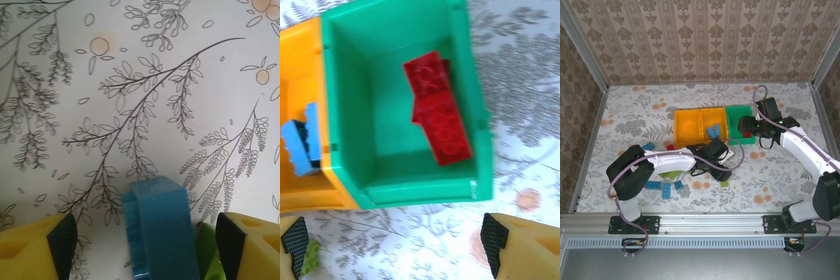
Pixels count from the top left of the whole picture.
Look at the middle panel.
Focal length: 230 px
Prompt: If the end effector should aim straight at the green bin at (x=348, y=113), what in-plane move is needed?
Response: left by 3.8 centimetres, up by 0.3 centimetres

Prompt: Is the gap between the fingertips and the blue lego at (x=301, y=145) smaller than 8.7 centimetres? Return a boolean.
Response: false

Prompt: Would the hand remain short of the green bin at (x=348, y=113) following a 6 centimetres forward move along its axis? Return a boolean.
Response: true

